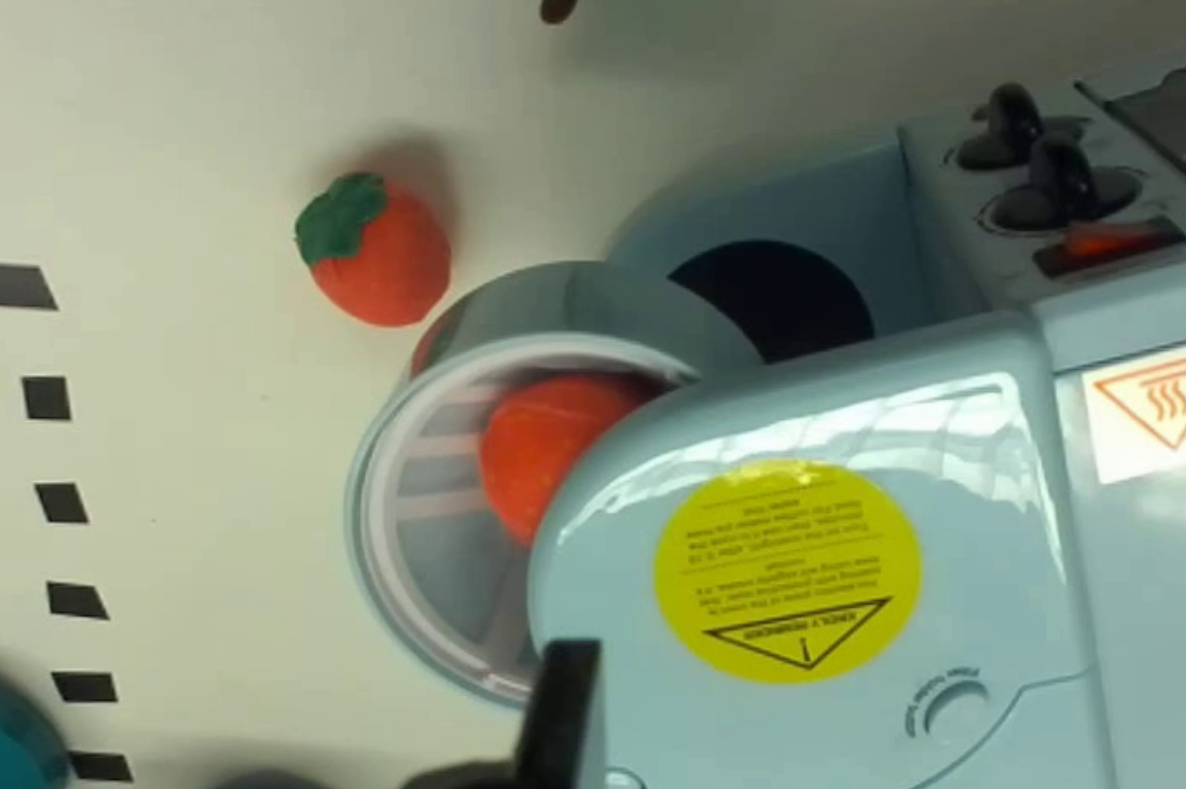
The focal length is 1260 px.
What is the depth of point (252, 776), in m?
0.617
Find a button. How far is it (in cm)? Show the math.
Pixel: (1097, 243)
Endpoints: (1035, 260), (1170, 221)
Size in pixels = √((1170 - 1035)² + (260 - 221)²) = 141 px
Physical size ≈ 3.2 cm
Depth = focal length × physical size / size in pixels = 1260 × 3.2 / 141 = 28.6 cm
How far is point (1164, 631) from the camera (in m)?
0.319
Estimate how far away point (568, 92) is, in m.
0.449
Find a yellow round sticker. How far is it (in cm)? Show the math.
Pixel: (792, 545)
Endpoints: (654, 571), (919, 571)
Size in pixels = 919 - 654 = 265 px
Physical size ≈ 6.4 cm
Depth = focal length × physical size / size in pixels = 1260 × 6.4 / 265 = 30.4 cm
